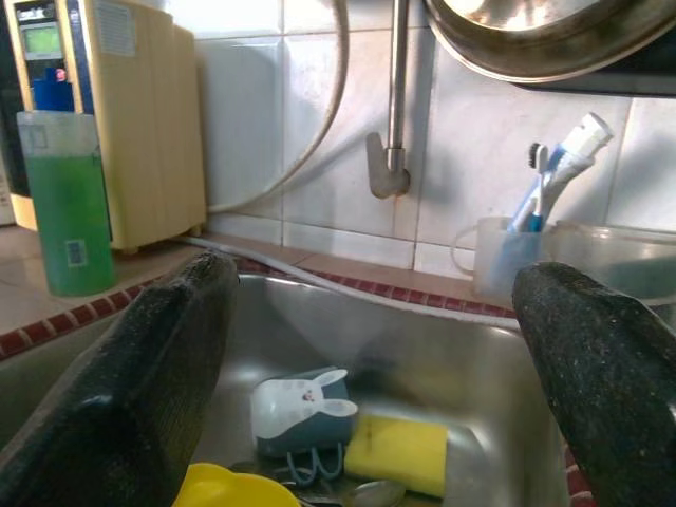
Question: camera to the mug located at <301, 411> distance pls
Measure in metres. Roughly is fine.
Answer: Roughly 0.41 metres

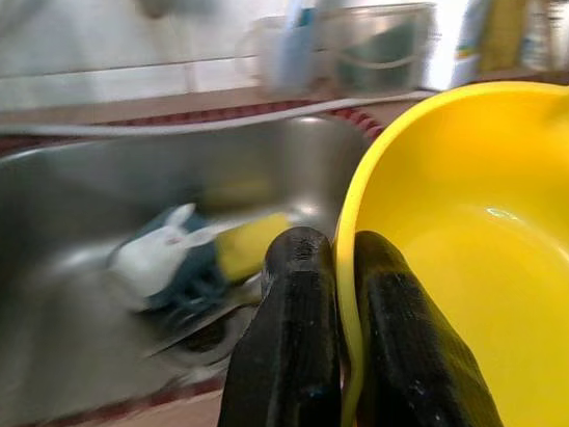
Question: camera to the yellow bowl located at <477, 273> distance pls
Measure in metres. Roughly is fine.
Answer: Roughly 0.14 metres

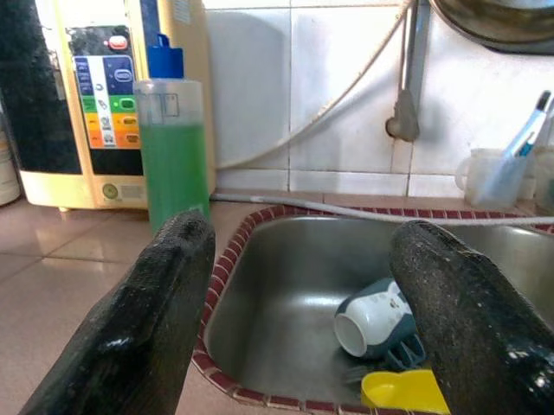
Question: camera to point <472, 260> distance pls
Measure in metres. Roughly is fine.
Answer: Roughly 0.07 metres

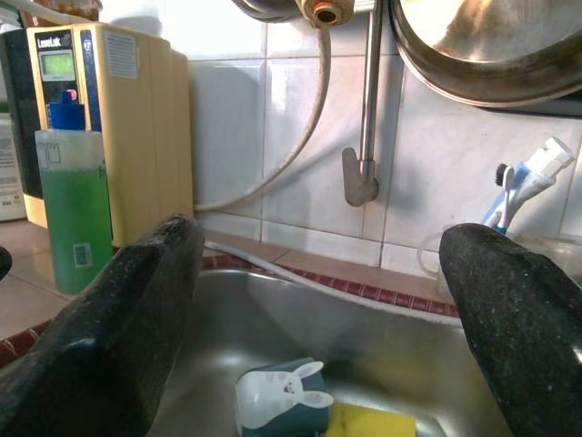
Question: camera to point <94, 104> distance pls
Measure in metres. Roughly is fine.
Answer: Roughly 0.43 metres

